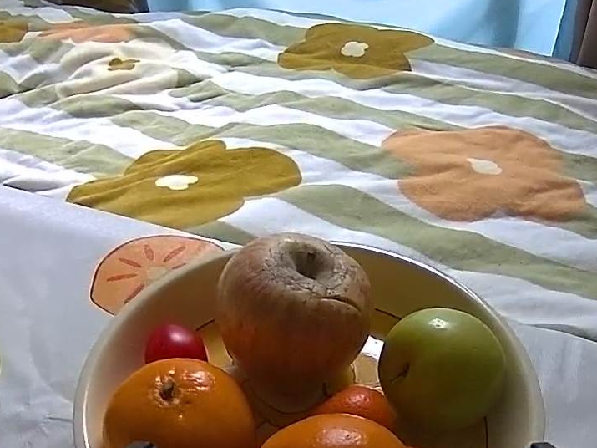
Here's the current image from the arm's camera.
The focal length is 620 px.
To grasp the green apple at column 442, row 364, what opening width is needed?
5.4 centimeters
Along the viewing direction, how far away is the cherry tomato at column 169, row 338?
28.7 centimeters
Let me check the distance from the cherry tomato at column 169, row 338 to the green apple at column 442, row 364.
12.8 centimeters
